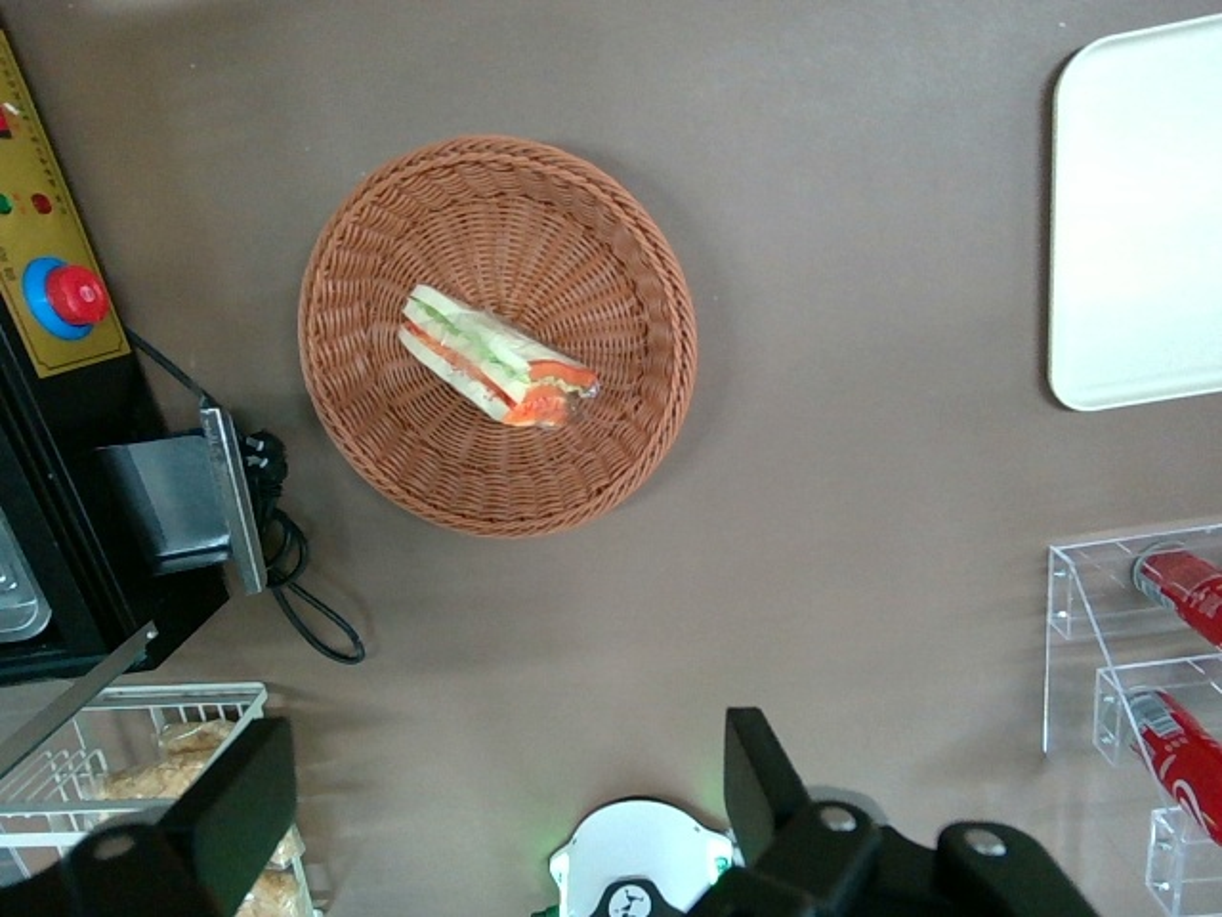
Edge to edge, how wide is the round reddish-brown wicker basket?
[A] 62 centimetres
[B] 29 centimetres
B
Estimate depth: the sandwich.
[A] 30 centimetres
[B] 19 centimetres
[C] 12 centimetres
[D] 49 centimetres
D
